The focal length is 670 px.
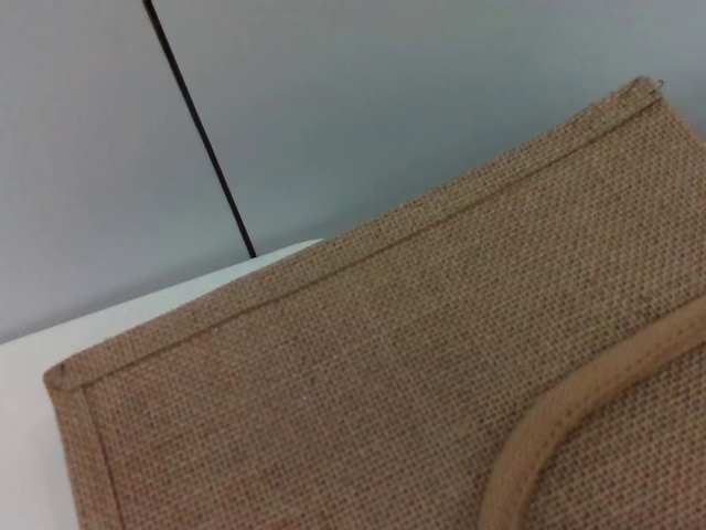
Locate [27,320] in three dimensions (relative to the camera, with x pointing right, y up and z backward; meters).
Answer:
(-0.135, -0.022, -0.288)

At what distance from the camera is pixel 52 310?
28.9cm

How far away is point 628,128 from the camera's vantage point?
0.252m

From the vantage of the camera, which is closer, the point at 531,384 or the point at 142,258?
the point at 531,384

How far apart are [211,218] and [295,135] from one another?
51 mm

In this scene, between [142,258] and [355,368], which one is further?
[142,258]

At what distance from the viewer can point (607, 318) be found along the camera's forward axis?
0.704 ft

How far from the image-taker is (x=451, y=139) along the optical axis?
0.288m

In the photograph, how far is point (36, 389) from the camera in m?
0.263

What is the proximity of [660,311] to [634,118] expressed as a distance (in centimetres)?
8.2

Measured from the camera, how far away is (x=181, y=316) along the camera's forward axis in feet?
0.784

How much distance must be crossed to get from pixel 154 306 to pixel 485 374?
143 mm

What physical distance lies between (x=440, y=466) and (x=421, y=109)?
143 mm

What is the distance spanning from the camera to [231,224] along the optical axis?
0.287 m

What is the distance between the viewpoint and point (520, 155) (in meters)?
0.253

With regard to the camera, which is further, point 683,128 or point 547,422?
point 683,128

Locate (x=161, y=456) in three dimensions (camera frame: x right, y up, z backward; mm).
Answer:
(-58, -59, -214)

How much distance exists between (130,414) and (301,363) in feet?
0.192

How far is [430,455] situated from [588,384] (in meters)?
0.051

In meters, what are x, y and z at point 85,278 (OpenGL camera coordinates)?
(-0.109, -0.004, -0.284)

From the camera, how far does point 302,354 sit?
22.5cm
